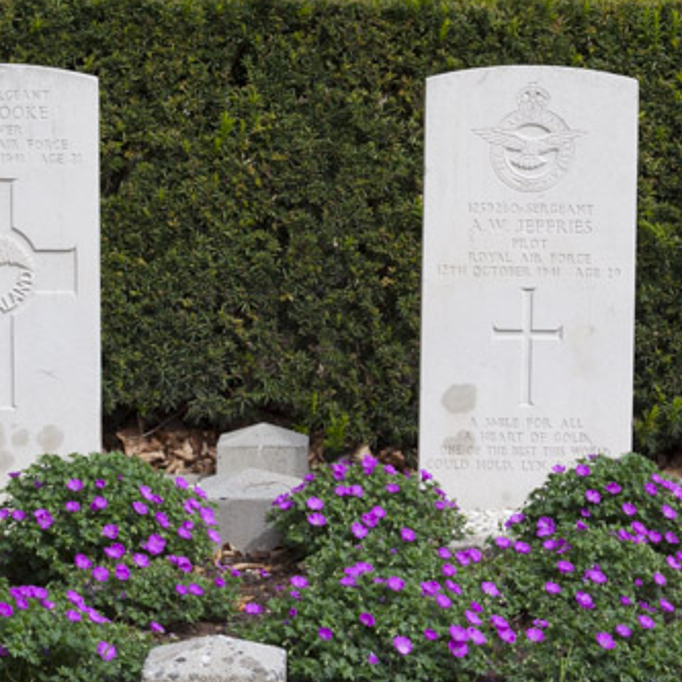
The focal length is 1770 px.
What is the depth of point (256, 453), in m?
7.148
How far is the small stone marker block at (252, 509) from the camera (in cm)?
598.0
